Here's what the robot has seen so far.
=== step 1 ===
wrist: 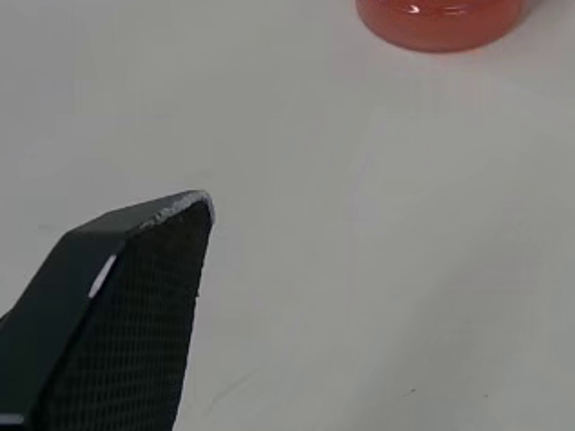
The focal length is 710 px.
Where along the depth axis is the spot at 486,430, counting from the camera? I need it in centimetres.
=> I'd estimate 15.7 cm.
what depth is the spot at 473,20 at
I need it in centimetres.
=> I'd say 22.3 cm.
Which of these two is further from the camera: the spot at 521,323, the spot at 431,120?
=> I think the spot at 431,120.
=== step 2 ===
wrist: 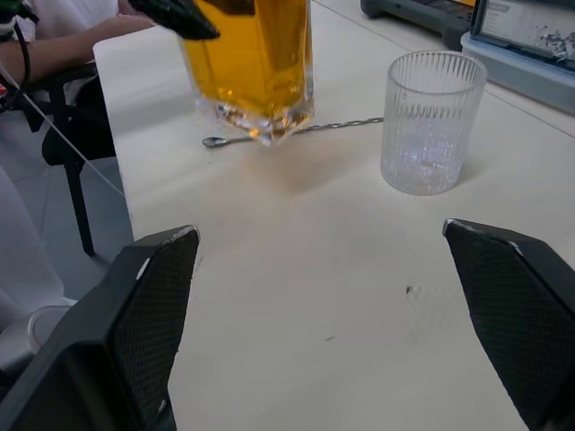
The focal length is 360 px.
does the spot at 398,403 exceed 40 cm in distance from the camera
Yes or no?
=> no
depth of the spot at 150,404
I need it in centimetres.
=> I'd say 7.0 cm.
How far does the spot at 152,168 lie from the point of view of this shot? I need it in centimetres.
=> I'd say 35.0 cm.
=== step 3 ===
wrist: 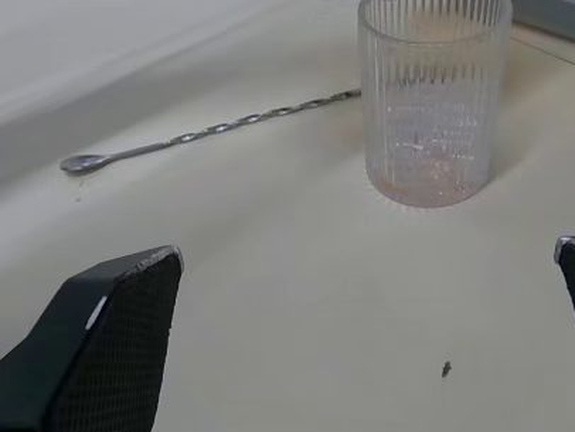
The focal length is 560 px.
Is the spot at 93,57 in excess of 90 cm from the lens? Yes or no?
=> no
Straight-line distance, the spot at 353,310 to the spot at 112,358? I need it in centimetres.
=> Around 17.6 cm, point to point.
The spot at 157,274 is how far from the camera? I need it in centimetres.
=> Around 9.4 cm.
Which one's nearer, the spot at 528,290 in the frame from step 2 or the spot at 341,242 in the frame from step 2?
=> The spot at 528,290 in the frame from step 2 is closer to the camera.
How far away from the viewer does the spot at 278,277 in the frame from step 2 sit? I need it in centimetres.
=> Estimated at 25.4 cm.
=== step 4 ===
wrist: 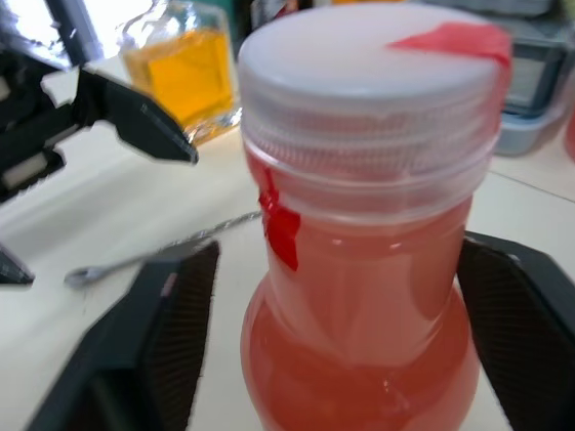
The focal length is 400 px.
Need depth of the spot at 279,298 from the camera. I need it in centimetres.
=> It's about 9.0 cm away.
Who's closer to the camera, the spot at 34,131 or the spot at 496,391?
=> The spot at 496,391 is in front.
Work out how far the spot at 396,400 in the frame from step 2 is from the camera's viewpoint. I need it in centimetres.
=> Depth: 19.4 cm.
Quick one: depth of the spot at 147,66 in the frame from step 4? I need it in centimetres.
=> Around 33.3 cm.
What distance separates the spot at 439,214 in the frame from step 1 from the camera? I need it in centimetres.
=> Close to 19.3 cm.
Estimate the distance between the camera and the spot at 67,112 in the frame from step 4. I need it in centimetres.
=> 20.7 cm, roughly.
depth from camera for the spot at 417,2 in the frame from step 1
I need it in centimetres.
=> Maybe 21.9 cm.
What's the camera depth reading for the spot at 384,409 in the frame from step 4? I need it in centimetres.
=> About 9.0 cm from the camera.
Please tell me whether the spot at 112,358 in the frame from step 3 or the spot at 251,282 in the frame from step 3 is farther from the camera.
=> The spot at 251,282 in the frame from step 3 is further away.
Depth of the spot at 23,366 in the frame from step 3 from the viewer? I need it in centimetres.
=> The camera is 6.5 cm from the spot at 23,366 in the frame from step 3.
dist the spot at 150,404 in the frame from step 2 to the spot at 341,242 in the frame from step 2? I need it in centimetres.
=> Roughly 21.3 cm in a straight line.
